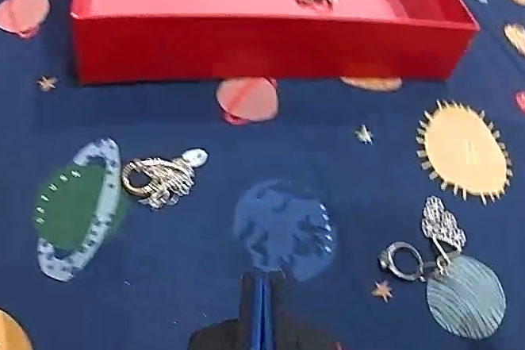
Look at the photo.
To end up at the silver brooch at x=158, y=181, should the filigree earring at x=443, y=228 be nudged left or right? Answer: left
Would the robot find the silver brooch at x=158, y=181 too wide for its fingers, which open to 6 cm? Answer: Nope.
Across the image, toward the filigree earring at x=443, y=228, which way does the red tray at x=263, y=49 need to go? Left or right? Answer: right
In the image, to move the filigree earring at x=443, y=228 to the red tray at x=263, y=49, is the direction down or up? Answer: up
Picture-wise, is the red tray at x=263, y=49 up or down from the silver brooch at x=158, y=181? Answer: up
